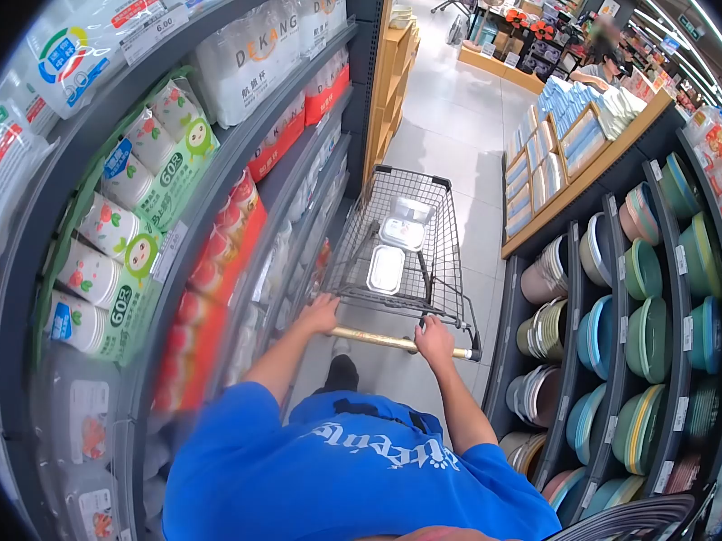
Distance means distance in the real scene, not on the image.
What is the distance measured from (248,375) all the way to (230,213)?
34.2 centimetres

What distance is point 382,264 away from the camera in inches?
49.93

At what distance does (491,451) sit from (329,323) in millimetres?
468

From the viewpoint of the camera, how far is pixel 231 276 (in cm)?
61.8

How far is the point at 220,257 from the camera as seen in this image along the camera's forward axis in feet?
1.83

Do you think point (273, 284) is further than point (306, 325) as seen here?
Yes

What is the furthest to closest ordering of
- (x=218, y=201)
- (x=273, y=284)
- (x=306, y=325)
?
(x=273, y=284), (x=306, y=325), (x=218, y=201)

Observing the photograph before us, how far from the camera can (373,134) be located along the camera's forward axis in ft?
4.43

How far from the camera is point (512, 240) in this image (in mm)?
1786

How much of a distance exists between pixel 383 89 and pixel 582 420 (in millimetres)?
1697

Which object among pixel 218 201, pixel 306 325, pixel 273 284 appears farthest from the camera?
pixel 273 284

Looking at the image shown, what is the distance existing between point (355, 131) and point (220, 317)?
3.583 ft

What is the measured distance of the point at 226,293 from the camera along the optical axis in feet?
2.02

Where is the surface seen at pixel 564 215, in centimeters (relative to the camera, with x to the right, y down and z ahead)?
(114.8, -32.8, 125.1)

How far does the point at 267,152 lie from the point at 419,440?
0.80m

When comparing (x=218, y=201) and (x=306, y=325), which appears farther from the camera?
(x=306, y=325)

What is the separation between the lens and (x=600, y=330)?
812 mm

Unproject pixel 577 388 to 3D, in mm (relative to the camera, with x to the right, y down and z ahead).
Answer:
(1044, 562, 950)

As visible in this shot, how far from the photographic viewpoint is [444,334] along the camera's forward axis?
0.69 metres

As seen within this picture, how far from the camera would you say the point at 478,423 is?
44.8 centimetres

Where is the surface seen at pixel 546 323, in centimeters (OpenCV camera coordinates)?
(97.7, 27.5, 121.6)

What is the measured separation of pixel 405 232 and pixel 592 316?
97.2 centimetres
